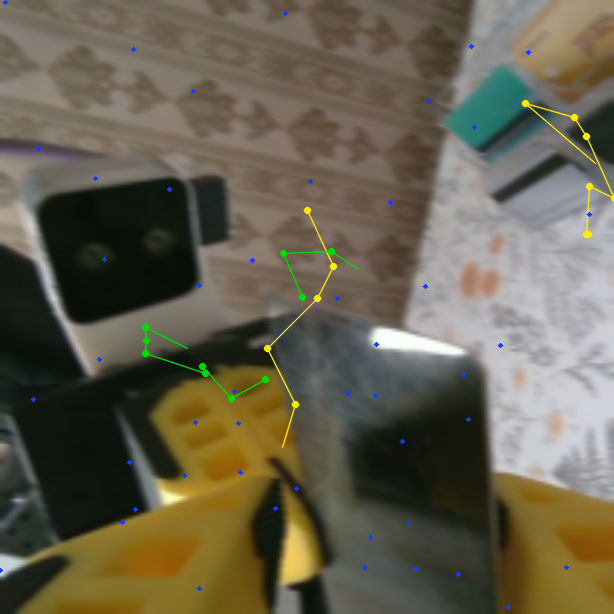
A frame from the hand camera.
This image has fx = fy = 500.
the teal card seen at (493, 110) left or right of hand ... Right
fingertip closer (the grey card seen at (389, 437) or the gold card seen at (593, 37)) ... The grey card
